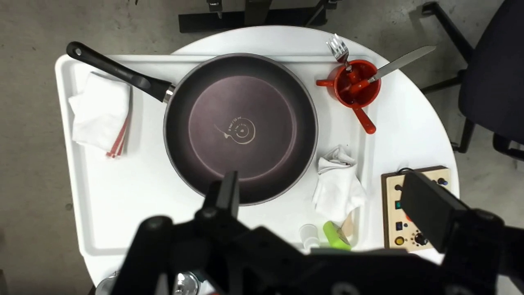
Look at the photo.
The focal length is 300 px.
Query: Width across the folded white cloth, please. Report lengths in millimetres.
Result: 103 millimetres.
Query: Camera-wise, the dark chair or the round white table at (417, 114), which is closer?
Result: The round white table.
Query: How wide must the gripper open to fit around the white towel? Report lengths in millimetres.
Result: 120 millimetres.
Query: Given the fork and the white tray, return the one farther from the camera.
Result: The white tray.
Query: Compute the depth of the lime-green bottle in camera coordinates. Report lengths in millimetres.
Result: 656 millimetres.
